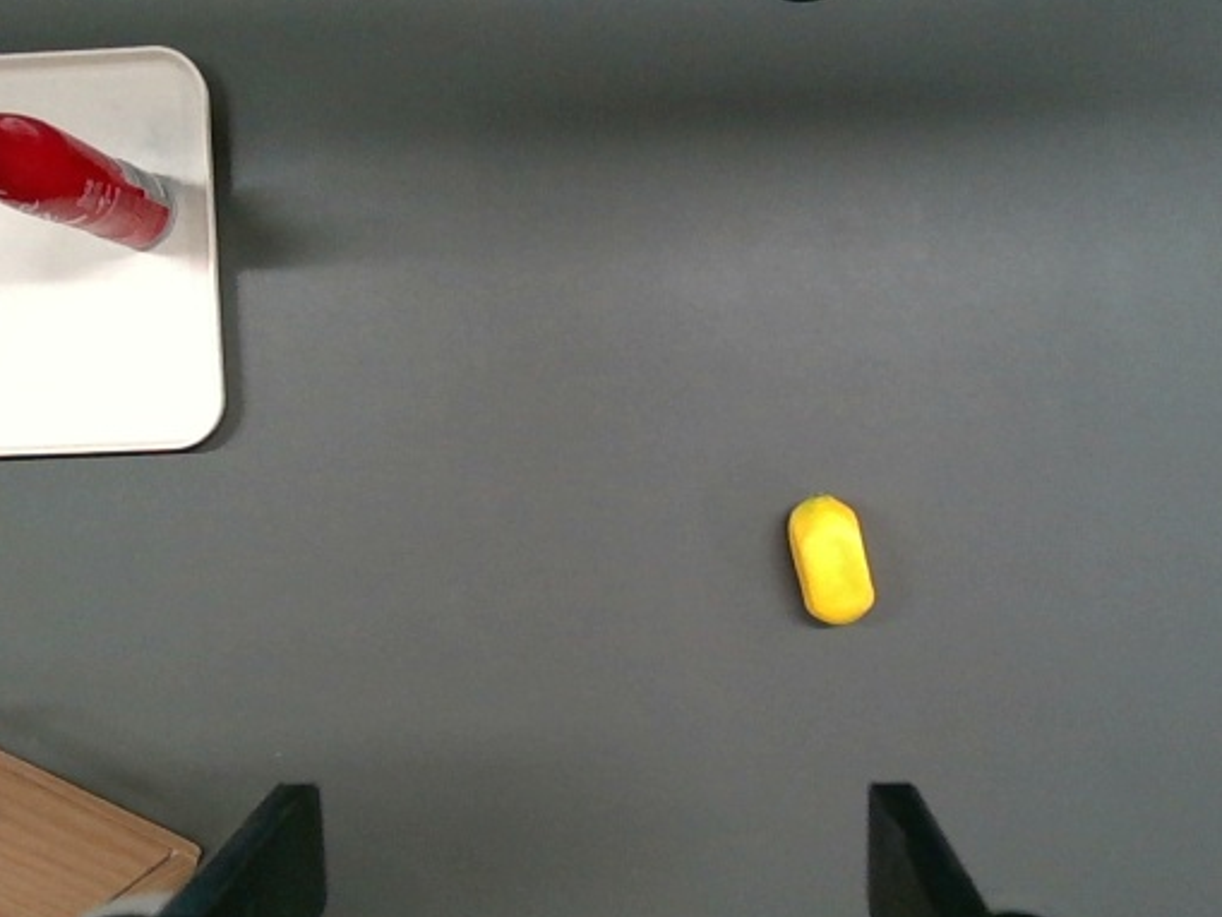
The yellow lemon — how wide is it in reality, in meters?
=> 0.047
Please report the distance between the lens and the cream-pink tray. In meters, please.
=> 0.627
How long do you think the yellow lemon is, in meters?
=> 0.085
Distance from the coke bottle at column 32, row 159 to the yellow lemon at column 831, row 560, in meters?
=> 0.500
